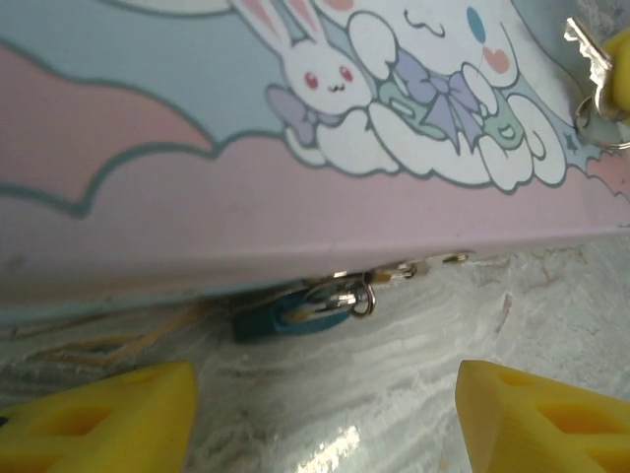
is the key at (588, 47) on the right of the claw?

Yes

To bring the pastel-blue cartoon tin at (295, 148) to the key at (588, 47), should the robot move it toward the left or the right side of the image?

Right

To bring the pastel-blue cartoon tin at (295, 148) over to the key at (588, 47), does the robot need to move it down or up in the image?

Up

